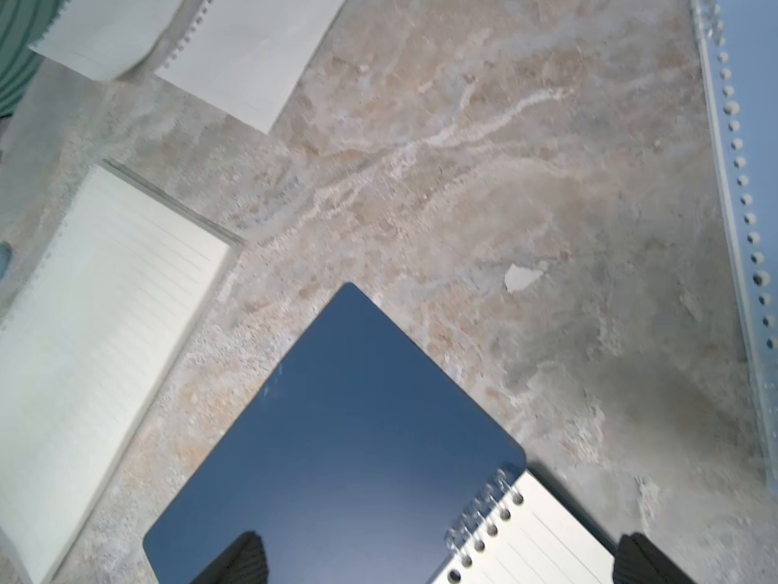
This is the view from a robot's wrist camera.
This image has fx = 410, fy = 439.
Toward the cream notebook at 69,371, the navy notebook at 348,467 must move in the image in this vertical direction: up.
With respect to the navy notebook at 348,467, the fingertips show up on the right side of the frame.
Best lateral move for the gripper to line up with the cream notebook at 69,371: left.
